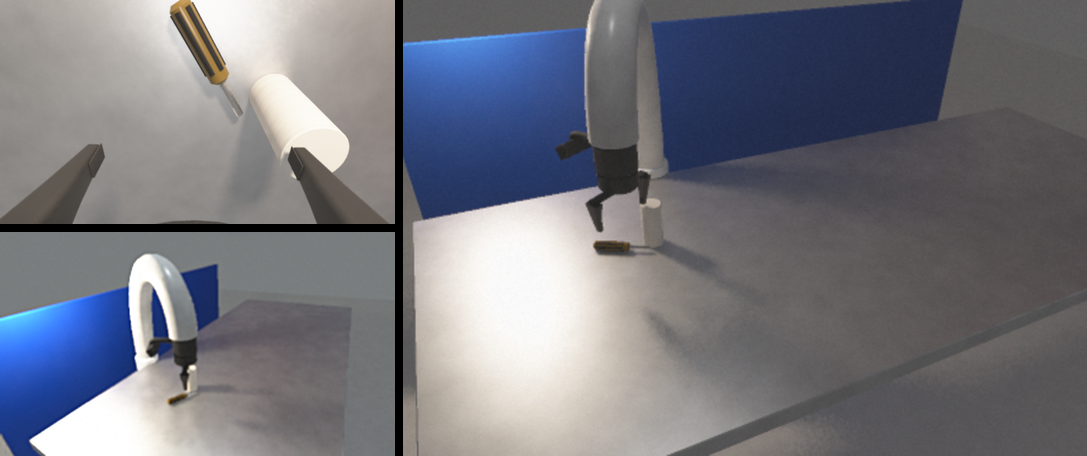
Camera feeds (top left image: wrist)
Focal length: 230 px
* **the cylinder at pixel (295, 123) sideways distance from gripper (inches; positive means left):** -2
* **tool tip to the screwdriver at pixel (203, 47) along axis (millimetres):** 66
